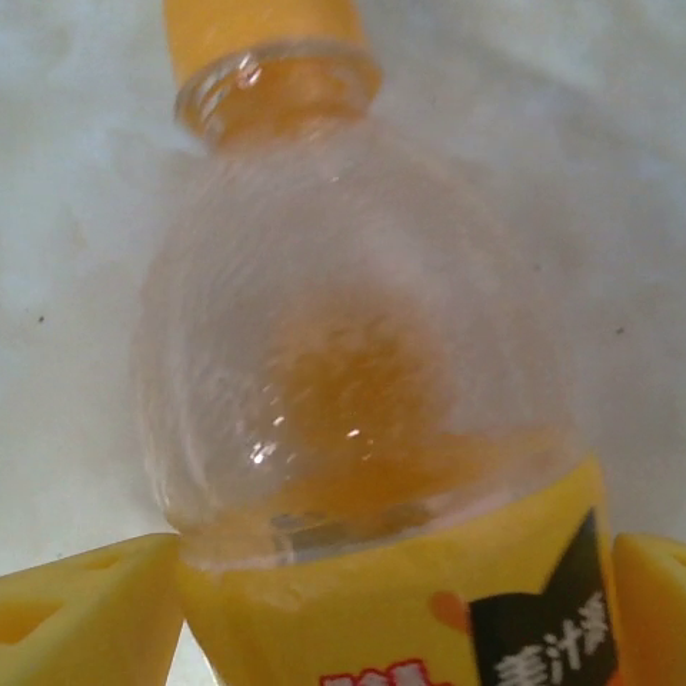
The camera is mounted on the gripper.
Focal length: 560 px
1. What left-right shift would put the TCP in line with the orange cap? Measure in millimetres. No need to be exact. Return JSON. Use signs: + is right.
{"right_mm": -37}
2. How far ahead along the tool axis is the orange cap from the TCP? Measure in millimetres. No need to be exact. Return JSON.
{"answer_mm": 55}
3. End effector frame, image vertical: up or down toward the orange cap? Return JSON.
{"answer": "up"}
